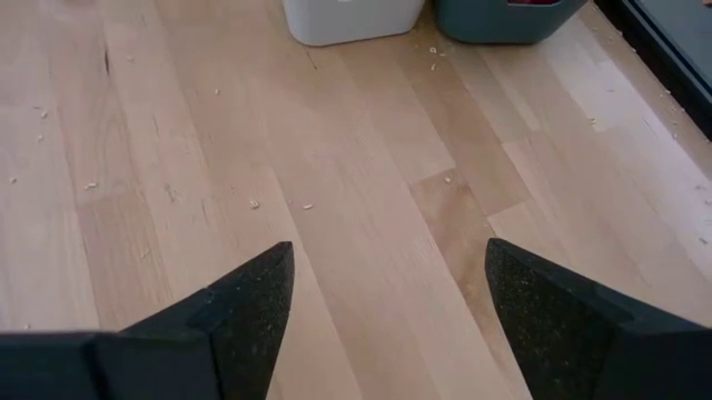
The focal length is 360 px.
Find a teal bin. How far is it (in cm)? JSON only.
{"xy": [478, 21], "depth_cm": 32.6}
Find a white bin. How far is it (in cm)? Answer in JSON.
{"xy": [325, 21], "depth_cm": 30.0}
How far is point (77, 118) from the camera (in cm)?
28.0
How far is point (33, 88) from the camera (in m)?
0.28
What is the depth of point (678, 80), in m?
0.35
